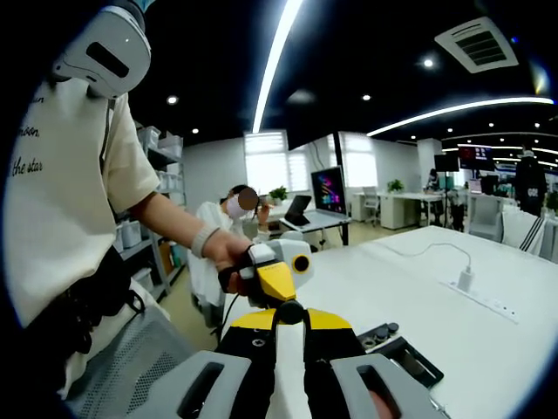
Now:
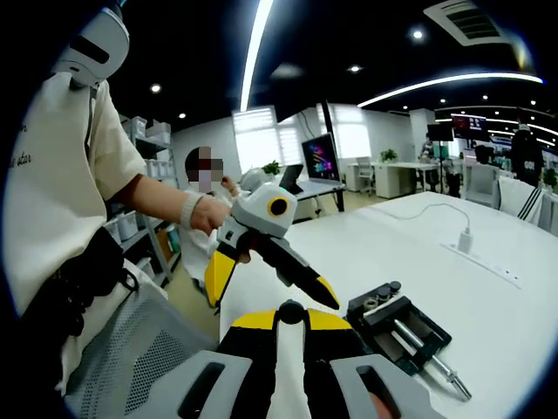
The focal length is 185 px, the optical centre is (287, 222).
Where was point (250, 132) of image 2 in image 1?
[260, 154]
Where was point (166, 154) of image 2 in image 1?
[176, 168]
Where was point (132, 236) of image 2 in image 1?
[134, 245]
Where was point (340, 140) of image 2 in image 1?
[348, 168]
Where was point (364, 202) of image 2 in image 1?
[368, 233]
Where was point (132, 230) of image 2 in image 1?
[136, 240]
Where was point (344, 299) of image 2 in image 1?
hidden
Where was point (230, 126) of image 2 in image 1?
[241, 146]
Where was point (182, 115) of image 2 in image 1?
[195, 130]
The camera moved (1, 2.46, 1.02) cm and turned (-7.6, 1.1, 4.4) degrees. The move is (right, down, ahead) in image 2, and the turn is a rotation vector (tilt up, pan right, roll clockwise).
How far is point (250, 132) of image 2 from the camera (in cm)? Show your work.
Same point in image 1: (260, 154)
Lens distortion: too large to triangulate
Depth ~ 427.3 cm
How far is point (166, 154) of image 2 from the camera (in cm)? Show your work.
Same point in image 1: (176, 168)
Lens distortion: too large to triangulate
Depth ~ 245.8 cm
